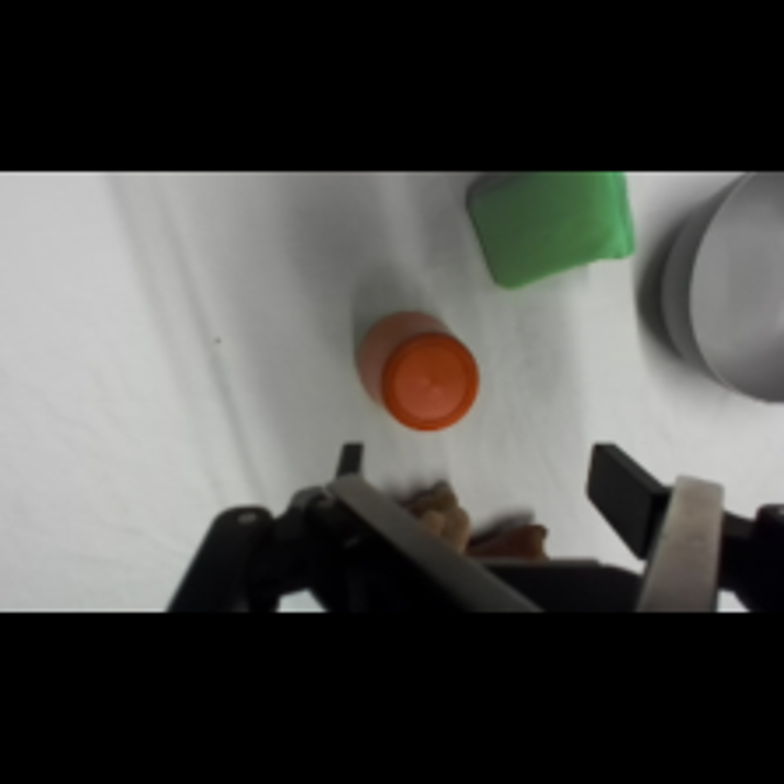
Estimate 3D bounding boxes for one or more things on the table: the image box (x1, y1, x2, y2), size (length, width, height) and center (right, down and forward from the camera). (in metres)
1. orange bottle: [357, 312, 480, 430], [0.071, 0.062, 0.094], [0.014, -0.017, 0.292] m

